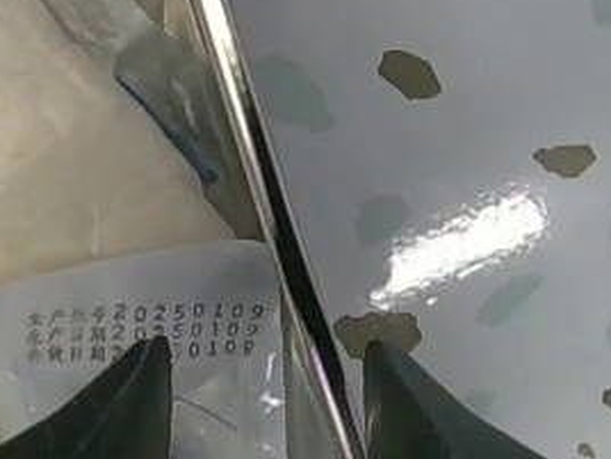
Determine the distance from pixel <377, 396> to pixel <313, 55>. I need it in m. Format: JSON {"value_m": 0.080}
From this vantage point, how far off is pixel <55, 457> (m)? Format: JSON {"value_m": 0.092}
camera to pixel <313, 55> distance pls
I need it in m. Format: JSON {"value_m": 0.184}
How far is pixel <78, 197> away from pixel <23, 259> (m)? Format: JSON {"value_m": 0.014}
